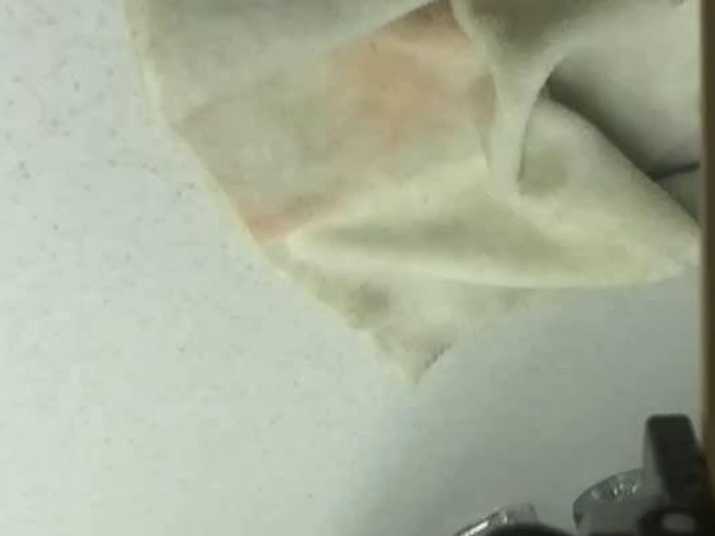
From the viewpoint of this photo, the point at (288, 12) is 31 centimetres away.
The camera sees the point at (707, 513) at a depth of 12 centimetres.
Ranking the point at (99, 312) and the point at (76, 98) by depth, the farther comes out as the point at (99, 312).
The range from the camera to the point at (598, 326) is 53 centimetres.
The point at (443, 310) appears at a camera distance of 48 centimetres.
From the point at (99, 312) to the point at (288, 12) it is 18 centimetres.
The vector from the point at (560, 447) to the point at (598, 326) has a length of 15 centimetres.
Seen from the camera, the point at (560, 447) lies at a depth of 65 centimetres.
